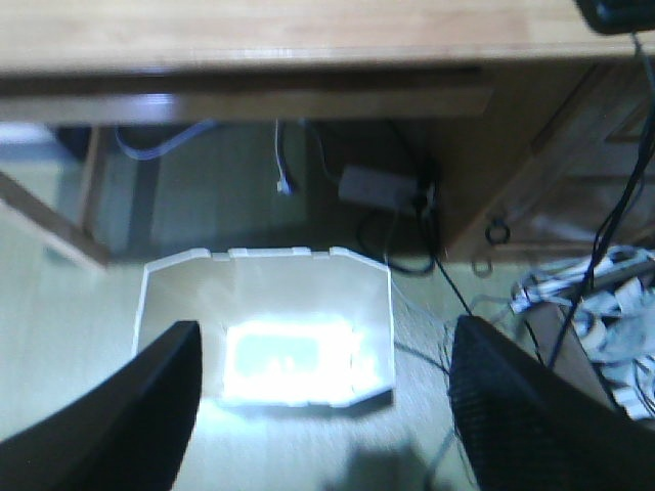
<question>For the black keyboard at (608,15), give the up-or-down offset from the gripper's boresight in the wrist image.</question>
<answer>85 mm up</answer>
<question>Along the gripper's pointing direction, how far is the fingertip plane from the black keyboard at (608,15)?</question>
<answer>360 mm</answer>
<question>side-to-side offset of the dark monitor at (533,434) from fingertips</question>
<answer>30 mm right</answer>
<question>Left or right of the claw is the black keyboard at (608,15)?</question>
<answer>right</answer>
